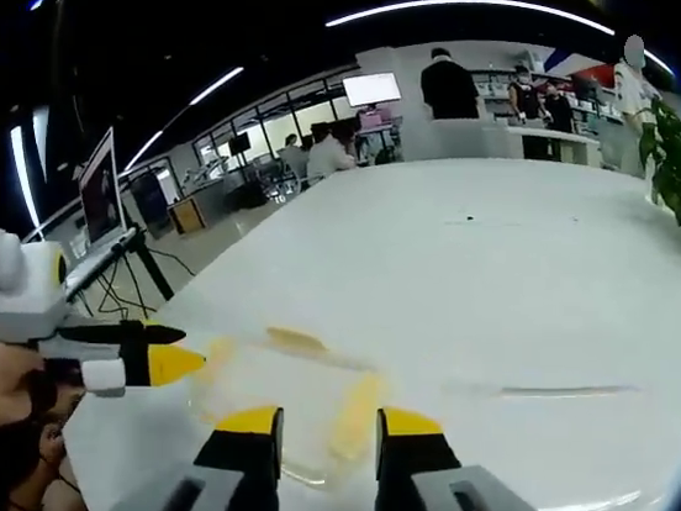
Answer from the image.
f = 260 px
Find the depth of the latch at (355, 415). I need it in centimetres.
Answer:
Roughly 15.7 cm
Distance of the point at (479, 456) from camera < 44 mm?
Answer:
No
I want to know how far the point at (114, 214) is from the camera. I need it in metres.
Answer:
Roughly 0.388 m
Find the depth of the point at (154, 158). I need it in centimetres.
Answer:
Roughly 420.0 cm
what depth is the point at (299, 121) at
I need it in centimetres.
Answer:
Roughly 391.2 cm
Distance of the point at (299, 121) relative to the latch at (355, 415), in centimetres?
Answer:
Roughly 449.5 cm
